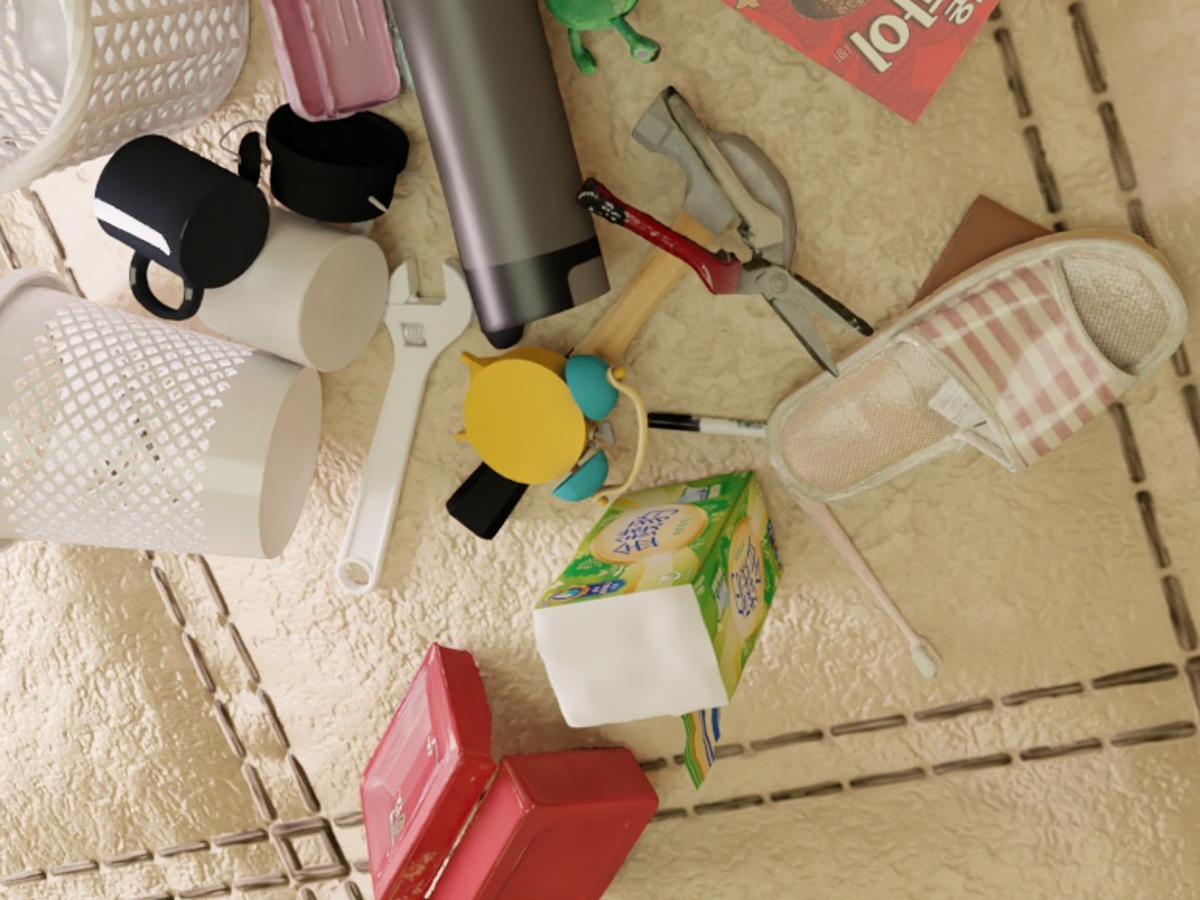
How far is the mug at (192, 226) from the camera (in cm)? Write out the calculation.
Edge pixels: (169, 138), (169, 320)
True size parallel to the image plane ≈ 11.2 cm
Size in pixels = 320 − 138 = 182 px
Focal length ≈ 1430 px
Distance from the camera = focal length × true size / size in pixels = 1430 × 11.2 / 182 = 88.0 cm
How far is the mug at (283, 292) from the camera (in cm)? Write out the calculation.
Edge pixels: (207, 290), (367, 346)
True size parallel to the image plane ≈ 11.0 cm
Size in pixels = √((367 − 207)² + (346 − 290)²) = 170 px
Distance from the camera = focal length × true size / size in pixels = 1430 × 11.0 / 170 = 92.5 cm
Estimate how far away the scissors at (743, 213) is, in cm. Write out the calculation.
Edge pixels: (579, 192), (839, 369)
True size parallel to the image plane ≈ 18.4 cm
Size in pixels = √((839 − 579)² + (369 − 192)²) = 315 px
Distance from the camera = focal length × true size / size in pixels = 1430 × 18.4 / 315 = 83.5 cm
